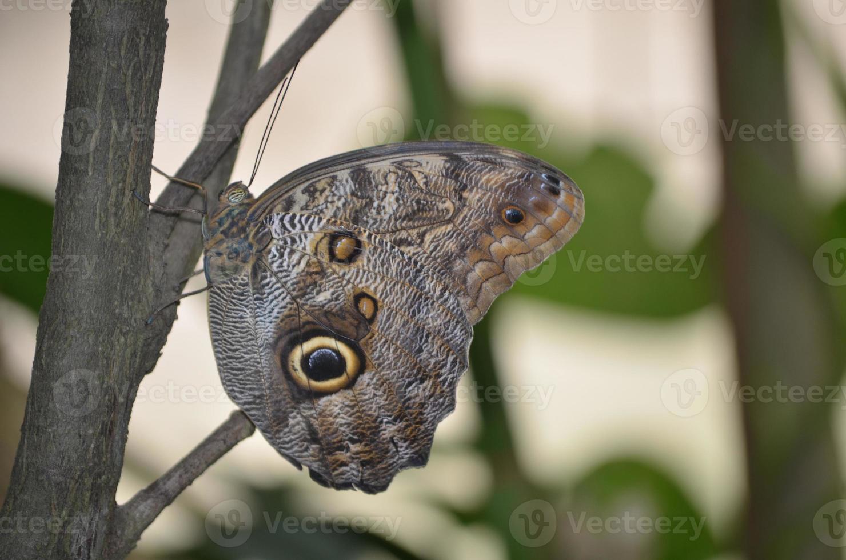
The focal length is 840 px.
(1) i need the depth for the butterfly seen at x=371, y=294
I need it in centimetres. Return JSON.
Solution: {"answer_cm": 15.6}
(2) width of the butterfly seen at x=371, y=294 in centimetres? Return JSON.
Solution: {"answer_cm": 7.0}
